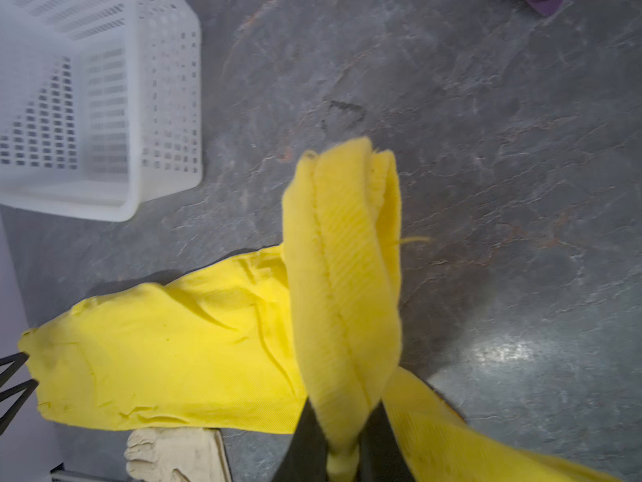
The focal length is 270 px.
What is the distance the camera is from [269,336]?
0.319 metres

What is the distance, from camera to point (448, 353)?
0.805ft

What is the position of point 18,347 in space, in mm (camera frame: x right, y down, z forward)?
(-612, 201, 588)

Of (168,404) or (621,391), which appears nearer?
(621,391)

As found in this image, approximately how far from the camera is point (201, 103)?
13.57 inches

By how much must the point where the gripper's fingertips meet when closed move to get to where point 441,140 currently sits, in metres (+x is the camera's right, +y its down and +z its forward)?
(0.099, -0.130, 0.132)

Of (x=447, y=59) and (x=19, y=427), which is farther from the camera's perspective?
(x=19, y=427)

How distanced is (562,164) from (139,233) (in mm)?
512

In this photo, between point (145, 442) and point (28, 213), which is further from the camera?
point (28, 213)

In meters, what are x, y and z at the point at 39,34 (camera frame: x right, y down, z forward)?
(-0.397, -0.272, 0.401)

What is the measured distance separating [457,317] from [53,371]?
2.356 feet

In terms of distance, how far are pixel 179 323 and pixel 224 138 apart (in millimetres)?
231

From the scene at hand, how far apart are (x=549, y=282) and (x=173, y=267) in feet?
1.433

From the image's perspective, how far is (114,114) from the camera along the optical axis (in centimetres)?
41.6

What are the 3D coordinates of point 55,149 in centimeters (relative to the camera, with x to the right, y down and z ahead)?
(-41.0, -13.3, 44.1)

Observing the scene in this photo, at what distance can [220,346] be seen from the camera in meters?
0.348

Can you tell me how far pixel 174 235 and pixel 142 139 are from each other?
149mm

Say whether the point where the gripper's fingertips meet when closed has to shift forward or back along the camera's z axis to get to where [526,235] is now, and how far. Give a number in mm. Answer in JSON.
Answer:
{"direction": "forward", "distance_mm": 113}

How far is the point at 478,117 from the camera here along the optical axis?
0.214 meters

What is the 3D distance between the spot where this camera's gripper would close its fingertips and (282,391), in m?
0.262

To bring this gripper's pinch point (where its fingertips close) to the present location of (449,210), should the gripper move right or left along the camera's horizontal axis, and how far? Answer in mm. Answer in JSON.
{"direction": "right", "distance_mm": 108}

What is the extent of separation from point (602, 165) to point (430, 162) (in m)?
0.119

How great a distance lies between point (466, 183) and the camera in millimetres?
223

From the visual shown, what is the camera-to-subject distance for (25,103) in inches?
16.08

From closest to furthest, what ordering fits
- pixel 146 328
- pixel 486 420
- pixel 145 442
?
pixel 486 420
pixel 146 328
pixel 145 442

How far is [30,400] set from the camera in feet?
2.083

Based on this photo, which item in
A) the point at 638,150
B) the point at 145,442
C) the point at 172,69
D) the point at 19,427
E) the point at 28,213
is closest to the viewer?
the point at 638,150
